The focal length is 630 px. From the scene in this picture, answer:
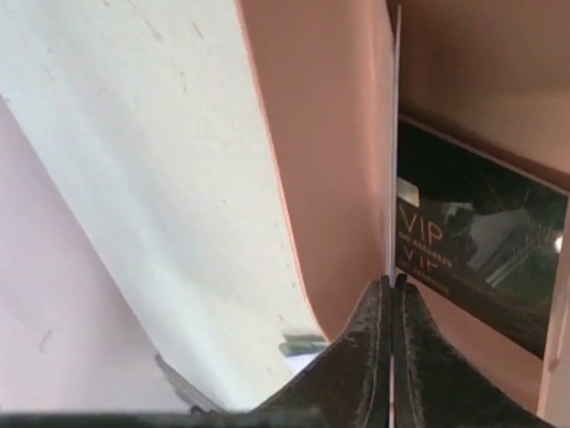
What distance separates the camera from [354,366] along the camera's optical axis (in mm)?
91

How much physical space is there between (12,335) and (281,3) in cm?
90.2

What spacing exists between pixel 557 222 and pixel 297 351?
26.8 cm

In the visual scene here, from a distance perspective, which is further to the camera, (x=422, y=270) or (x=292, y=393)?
(x=422, y=270)

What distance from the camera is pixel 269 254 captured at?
36.8 centimetres

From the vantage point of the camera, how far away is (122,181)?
0.571 meters

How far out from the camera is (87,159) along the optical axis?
64.1 centimetres

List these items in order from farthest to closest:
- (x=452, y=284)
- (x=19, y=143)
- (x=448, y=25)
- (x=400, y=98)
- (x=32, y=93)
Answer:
(x=19, y=143)
(x=32, y=93)
(x=452, y=284)
(x=400, y=98)
(x=448, y=25)

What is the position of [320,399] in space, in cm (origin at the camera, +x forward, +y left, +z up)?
(7.9, -0.5, -2.3)

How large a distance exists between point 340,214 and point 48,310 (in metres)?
0.855

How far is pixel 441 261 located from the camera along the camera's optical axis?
0.676 feet

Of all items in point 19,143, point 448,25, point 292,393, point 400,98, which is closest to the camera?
point 292,393

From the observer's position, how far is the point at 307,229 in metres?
0.206

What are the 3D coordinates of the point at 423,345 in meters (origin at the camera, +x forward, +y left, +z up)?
(0.097, -0.022, -0.021)

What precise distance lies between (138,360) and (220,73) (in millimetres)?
827

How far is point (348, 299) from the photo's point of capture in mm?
225

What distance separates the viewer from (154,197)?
0.514 meters

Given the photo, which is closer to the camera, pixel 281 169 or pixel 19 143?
pixel 281 169

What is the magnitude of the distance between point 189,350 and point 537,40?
2.204ft

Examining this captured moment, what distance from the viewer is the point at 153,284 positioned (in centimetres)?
72.5

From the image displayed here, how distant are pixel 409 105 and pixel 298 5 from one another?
4.4 cm

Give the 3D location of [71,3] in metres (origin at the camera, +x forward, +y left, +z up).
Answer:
(0.425, 0.131, 0.133)

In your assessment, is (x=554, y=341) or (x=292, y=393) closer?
(x=292, y=393)
